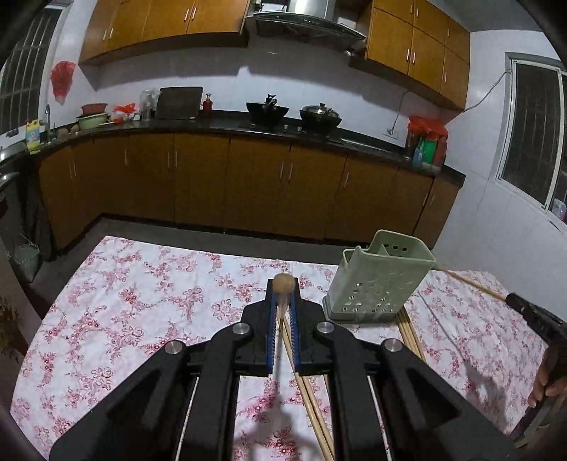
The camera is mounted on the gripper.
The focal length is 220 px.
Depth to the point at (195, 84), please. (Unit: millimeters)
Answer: ~1466 millimeters
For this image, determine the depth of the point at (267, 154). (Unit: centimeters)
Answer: ~130.5 centimeters
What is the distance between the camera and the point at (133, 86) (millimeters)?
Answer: ~1365 millimeters
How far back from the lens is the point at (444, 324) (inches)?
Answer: ~13.0 inches
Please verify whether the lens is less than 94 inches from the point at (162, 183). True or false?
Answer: True
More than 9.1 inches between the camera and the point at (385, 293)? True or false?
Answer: True
